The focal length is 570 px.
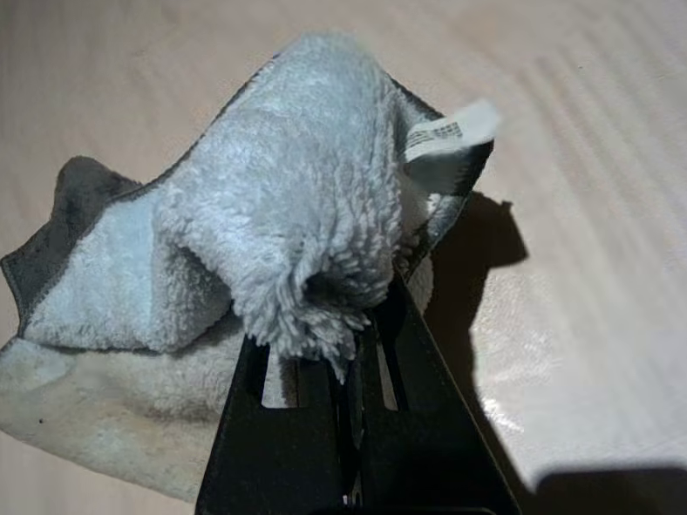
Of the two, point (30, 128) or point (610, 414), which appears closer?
point (610, 414)

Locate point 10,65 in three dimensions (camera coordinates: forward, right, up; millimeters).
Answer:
(320, -200, 116)

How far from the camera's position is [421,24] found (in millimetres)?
251

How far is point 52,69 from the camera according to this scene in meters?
0.31

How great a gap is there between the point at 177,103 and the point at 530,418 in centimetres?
20.8

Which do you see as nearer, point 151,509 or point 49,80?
point 151,509

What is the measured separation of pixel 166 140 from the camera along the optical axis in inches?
10.46

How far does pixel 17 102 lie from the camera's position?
0.31 m

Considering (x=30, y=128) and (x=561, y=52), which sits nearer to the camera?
(x=561, y=52)

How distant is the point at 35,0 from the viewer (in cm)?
33.5

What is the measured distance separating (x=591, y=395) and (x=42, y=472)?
208mm

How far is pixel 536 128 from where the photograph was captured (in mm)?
222

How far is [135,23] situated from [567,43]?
0.22m

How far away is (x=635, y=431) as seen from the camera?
7.09 inches

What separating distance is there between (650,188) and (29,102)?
0.30m

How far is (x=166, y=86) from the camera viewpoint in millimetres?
279

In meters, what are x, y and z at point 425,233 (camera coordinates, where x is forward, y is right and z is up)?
(0.131, 0.018, 0.005)

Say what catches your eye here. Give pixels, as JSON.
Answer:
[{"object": "fluffy grey-white cloth", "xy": [204, 237]}]
